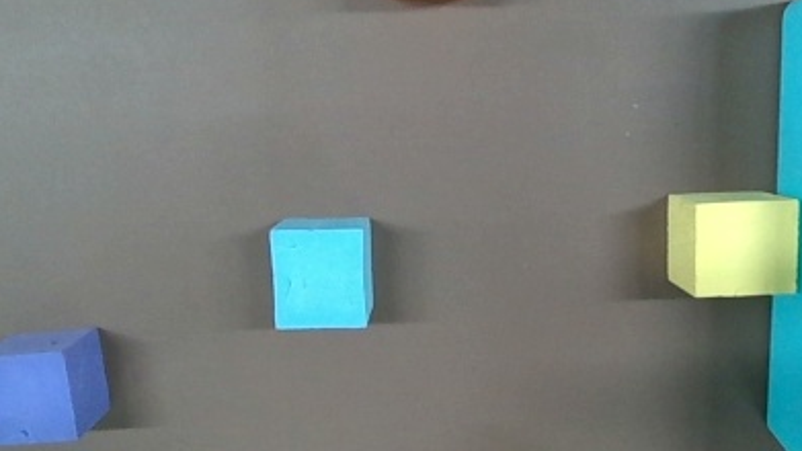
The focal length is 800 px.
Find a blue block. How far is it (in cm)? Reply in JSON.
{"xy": [42, 380], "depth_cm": 50.0}
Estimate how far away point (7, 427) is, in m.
0.51
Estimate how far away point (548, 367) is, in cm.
56.0
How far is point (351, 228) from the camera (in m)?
0.49
